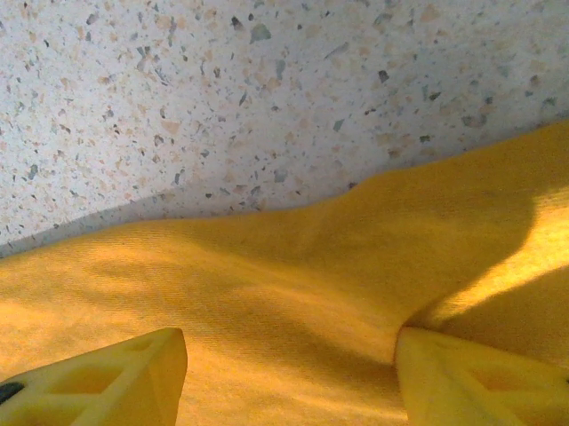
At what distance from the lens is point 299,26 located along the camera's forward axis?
0.081 meters

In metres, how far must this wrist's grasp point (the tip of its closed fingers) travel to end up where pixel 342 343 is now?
0.016

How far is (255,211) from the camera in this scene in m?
0.099

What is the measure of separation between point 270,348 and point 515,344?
0.063 meters

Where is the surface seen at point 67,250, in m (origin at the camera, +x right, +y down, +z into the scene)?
(-0.080, 0.012, 0.125)

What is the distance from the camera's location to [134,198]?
114 mm

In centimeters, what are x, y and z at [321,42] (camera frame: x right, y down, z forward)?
(0.8, -4.1, 8.1)

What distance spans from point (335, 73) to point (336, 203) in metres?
0.031

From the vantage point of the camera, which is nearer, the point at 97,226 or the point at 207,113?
the point at 207,113

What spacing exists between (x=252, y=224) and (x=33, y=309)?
0.108 meters

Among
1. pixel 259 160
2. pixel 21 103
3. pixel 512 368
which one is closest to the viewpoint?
pixel 512 368

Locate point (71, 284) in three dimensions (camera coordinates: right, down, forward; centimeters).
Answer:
(-7.9, 2.5, 12.7)

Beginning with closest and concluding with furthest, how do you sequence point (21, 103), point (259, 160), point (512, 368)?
point (512, 368) → point (259, 160) → point (21, 103)

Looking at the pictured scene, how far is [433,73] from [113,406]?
89mm

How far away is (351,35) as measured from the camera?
0.255 feet

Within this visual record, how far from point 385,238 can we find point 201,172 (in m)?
0.055

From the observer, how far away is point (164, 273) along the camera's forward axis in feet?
0.368

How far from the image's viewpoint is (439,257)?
0.080m

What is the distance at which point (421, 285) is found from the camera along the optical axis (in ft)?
0.274

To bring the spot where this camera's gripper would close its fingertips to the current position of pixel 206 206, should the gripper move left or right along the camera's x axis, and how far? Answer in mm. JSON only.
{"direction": "left", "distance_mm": 25}

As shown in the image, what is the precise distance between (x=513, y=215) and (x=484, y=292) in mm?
20

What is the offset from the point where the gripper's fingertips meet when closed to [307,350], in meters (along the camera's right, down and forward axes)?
(0.005, 0.004, 0.007)

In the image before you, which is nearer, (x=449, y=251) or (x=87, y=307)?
(x=449, y=251)

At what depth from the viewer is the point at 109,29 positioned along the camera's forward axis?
10.0 cm

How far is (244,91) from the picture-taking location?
0.091 metres

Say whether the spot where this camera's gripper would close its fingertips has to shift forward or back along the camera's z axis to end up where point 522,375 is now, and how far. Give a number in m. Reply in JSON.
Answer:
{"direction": "back", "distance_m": 0.027}
